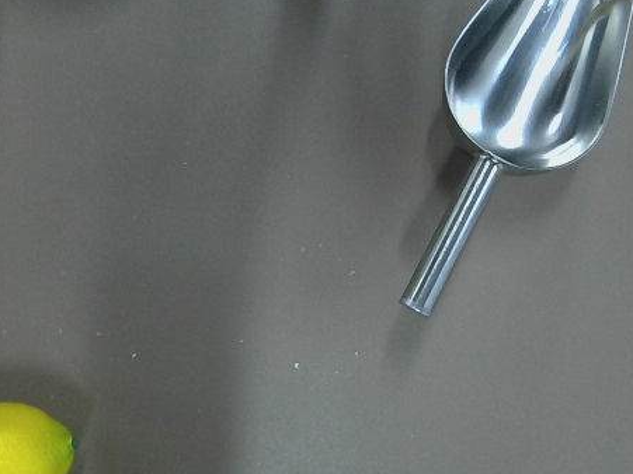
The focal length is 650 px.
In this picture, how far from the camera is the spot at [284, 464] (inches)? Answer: Around 15.8 inches.
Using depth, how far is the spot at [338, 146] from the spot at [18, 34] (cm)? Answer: Just about 20.4 centimetres.
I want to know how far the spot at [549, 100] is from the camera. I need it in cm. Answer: Looks like 38.1 centimetres.
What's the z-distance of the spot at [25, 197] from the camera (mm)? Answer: About 402 millimetres.
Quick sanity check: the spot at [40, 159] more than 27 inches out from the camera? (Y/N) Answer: N
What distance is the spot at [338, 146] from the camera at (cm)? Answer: Approximately 40.1 centimetres.
